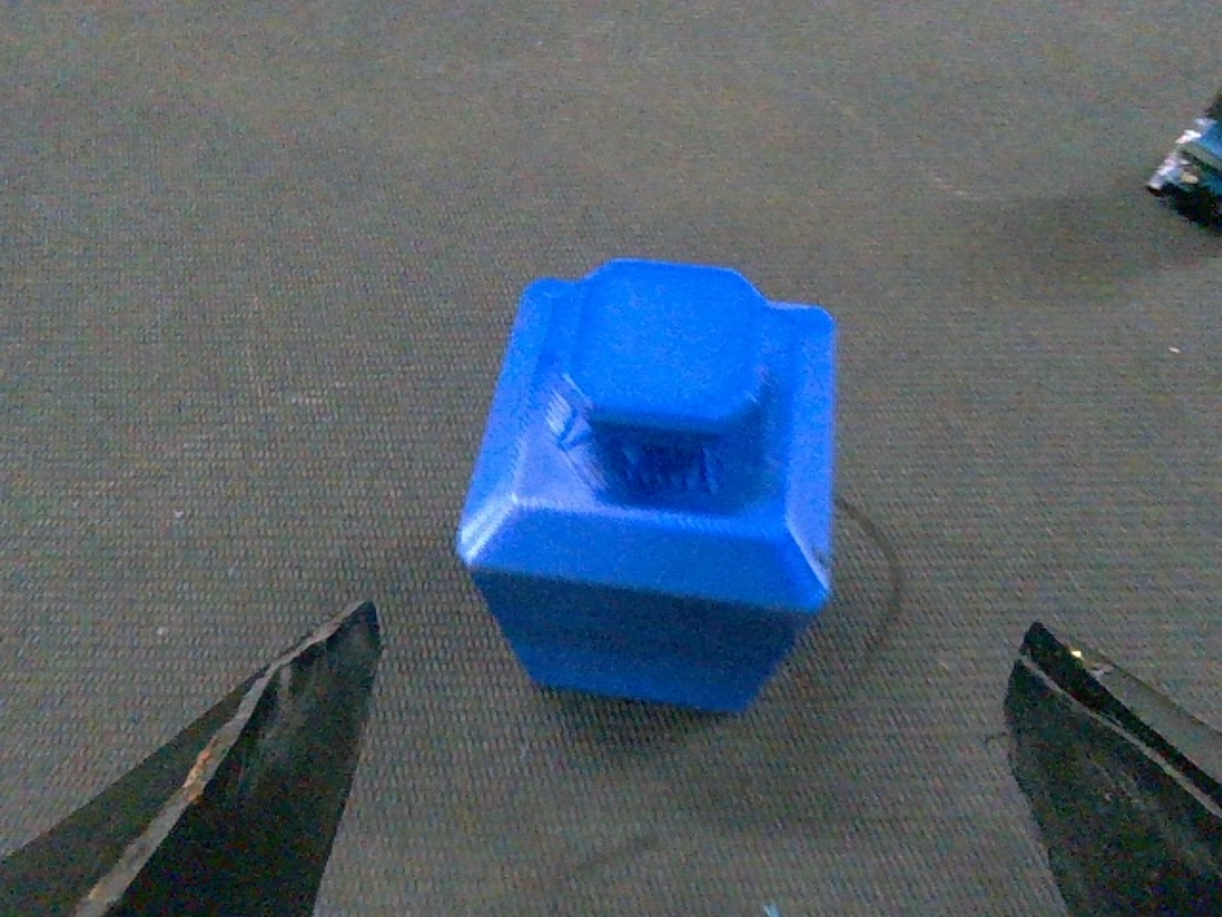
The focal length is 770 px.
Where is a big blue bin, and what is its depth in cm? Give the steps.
Pixel: (646, 526)
Endpoints: (479, 455), (831, 505)
Size in pixels = √((831 - 479)² + (505 - 455)²) = 356 px
Actual size ≈ 4.6 cm
Distance from the camera = focal length × actual size / size in pixels = 770 × 4.6 / 356 = 9.9 cm
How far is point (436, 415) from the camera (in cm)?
19.1
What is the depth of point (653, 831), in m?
0.145
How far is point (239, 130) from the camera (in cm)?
24.4
